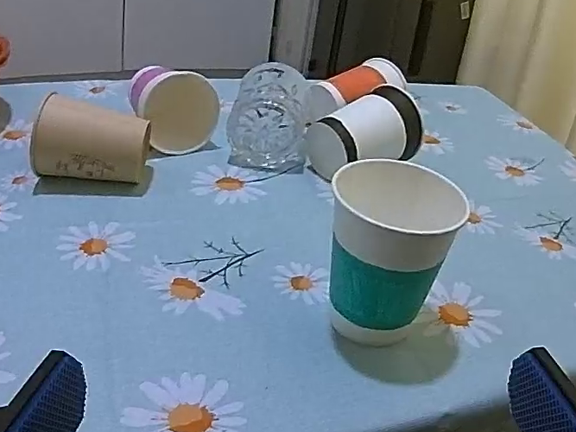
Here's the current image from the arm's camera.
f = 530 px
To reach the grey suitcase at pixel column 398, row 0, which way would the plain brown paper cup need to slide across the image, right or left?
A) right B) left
A) right
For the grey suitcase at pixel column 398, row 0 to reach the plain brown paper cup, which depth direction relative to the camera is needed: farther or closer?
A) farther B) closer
B) closer
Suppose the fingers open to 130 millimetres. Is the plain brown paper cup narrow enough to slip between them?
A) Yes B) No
A) Yes
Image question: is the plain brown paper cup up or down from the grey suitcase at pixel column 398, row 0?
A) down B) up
A) down
